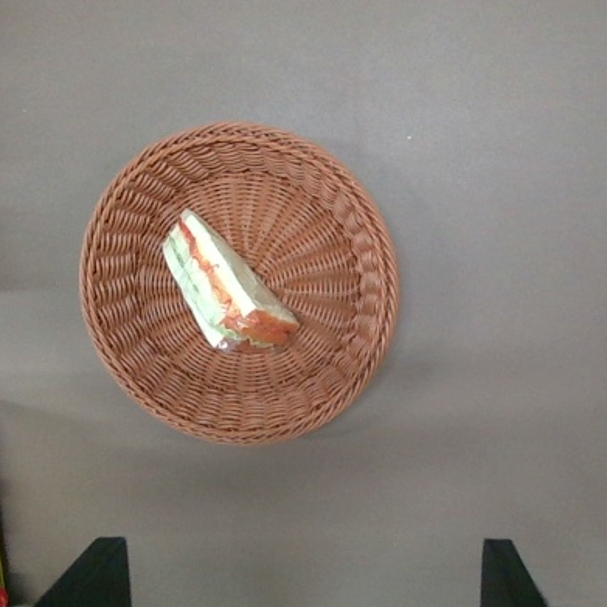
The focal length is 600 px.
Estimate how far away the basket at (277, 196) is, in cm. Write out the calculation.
Real size: about 29.2 cm
Opposite edges: (239, 123), (239, 443)
Size in the image = 443 - 123 = 320 px
Distance = focal length * real size / size in the image = 600 * 29.2 / 320 = 54.8 cm
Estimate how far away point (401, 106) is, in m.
0.563
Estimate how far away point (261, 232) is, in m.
0.575
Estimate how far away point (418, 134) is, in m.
0.568
